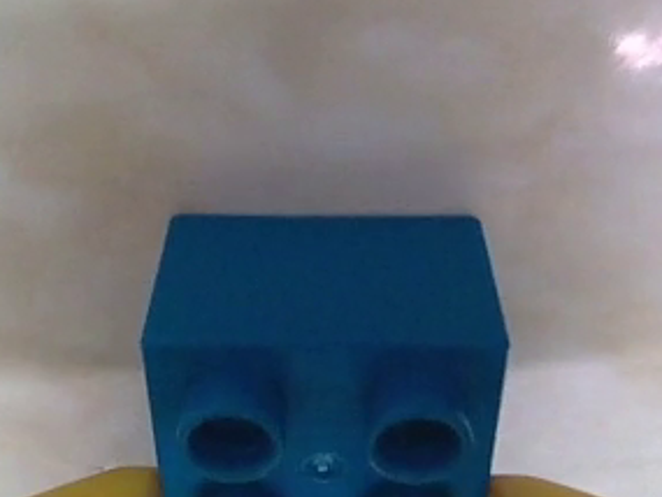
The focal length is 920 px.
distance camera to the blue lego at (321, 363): 7.9 cm
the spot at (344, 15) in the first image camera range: 8.0 cm
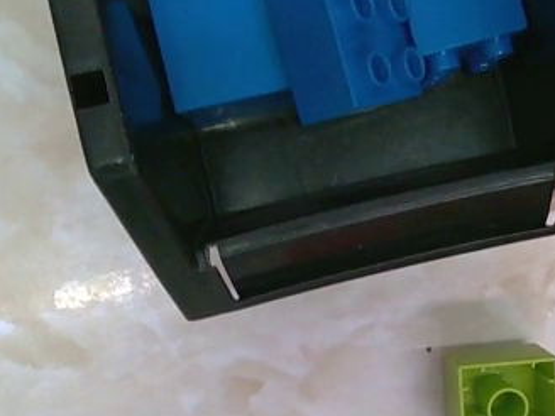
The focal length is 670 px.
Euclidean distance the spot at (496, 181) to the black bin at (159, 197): 8.3 cm
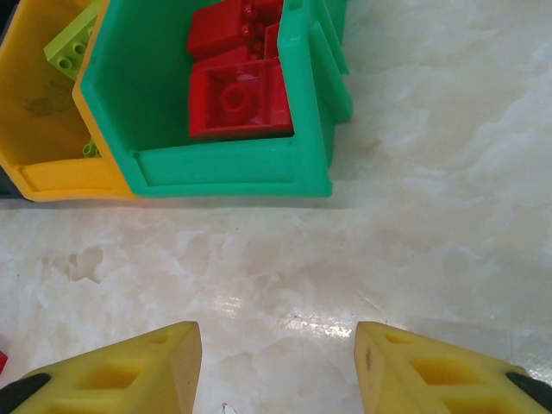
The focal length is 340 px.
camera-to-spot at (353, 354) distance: 15.3 cm
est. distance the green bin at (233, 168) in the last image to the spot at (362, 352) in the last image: 10.6 cm
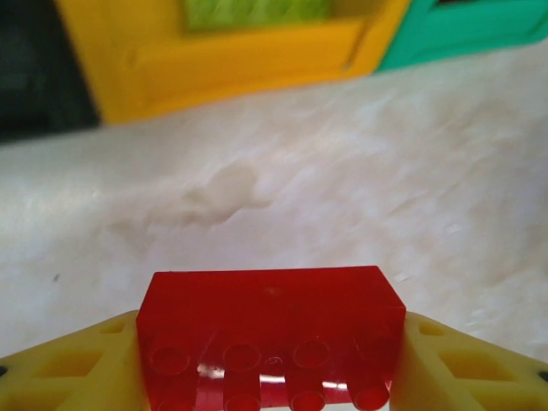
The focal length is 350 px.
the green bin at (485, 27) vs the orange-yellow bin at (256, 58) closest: the orange-yellow bin
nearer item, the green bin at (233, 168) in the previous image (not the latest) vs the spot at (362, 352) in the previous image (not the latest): the spot at (362, 352) in the previous image (not the latest)
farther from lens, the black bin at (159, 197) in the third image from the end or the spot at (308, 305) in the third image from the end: the spot at (308, 305) in the third image from the end
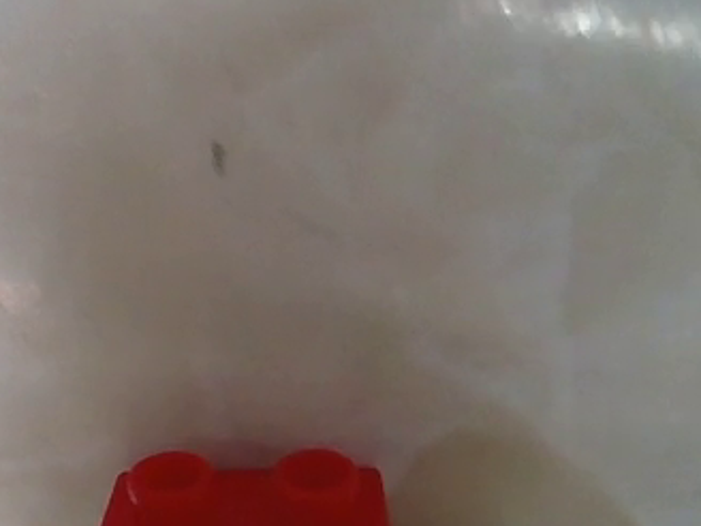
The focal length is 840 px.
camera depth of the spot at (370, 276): 9.1 cm
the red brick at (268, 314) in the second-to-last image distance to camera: 8.1 cm
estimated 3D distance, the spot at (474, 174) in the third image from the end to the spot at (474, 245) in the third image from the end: 3.3 cm
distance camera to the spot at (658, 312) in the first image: 10.1 cm
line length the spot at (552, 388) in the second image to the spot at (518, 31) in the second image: 10.6 cm
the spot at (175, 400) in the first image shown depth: 8.2 cm
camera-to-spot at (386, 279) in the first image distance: 8.5 cm
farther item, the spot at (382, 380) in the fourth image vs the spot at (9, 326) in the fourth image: the spot at (9, 326) in the fourth image
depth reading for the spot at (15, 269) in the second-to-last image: 14.8 cm
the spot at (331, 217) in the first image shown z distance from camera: 9.3 cm
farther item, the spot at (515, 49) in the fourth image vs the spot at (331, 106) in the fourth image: the spot at (515, 49) in the fourth image
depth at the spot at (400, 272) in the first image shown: 8.6 cm
